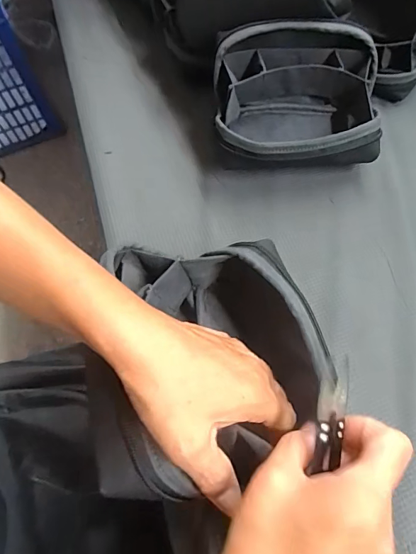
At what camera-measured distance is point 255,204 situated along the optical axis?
41.6 cm

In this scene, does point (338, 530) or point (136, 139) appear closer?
point (338, 530)

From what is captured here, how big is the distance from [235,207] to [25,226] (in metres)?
0.225

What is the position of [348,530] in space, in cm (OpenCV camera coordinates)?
(6.1, 10.7, 17.5)

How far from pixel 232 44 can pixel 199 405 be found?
13.21 inches

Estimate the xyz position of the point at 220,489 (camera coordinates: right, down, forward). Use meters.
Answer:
(0.010, 0.111, 0.228)

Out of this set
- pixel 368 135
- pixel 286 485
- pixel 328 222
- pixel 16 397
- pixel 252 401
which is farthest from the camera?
pixel 16 397

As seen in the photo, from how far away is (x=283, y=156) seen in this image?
0.367m

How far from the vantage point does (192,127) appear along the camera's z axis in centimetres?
48.9

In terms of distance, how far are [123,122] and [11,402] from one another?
0.327m

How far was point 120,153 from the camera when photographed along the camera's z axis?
18.77 inches

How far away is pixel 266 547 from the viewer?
18.7cm

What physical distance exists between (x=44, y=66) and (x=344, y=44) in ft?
5.571

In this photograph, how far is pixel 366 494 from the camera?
180 millimetres

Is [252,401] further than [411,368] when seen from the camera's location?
No

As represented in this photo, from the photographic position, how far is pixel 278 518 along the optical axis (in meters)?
0.191

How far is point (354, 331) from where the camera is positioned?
13.42 inches

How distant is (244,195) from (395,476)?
301 millimetres

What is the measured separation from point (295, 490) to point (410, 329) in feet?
0.663

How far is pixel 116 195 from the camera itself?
0.446 m

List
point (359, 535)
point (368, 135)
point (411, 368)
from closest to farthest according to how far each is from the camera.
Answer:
1. point (359, 535)
2. point (411, 368)
3. point (368, 135)

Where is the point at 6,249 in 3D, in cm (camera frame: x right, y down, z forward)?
(-10.2, -1.6, 23.2)
